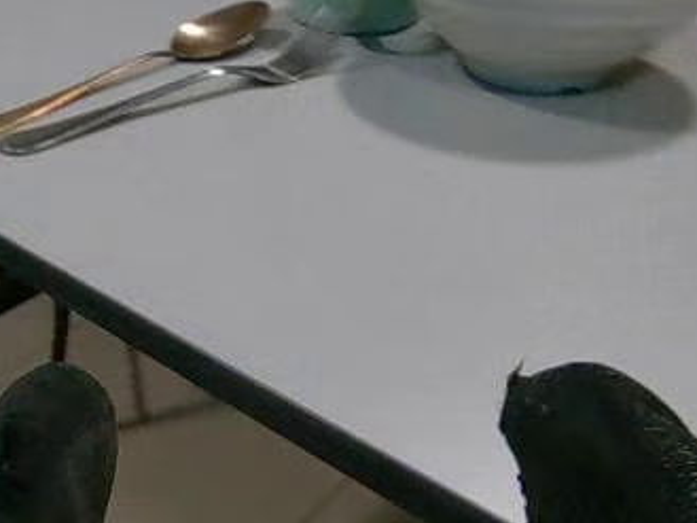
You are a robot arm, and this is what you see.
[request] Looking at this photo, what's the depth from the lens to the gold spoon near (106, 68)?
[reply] 0.422 metres.
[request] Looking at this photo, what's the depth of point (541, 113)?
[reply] 0.393 metres.
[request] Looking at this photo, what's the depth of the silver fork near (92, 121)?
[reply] 0.368 metres.
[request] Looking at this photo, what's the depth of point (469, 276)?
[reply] 0.285 metres.
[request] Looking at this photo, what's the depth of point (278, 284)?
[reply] 0.278 metres.
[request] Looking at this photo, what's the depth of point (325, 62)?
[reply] 0.433 metres.
